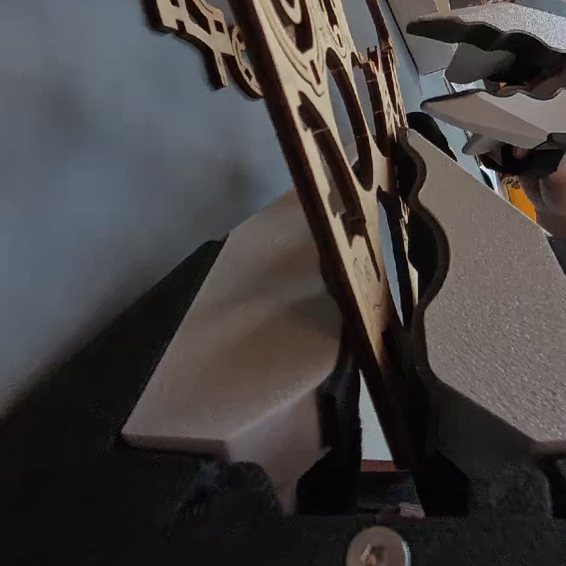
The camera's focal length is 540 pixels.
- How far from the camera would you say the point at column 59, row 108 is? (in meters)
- 0.097 meters
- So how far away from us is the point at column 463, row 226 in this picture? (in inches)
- 3.7 inches
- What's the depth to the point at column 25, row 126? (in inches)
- 3.6 inches
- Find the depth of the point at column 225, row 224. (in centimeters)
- 13.4 centimeters
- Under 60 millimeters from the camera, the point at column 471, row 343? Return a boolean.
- False
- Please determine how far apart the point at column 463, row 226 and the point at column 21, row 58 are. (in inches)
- 3.1 inches
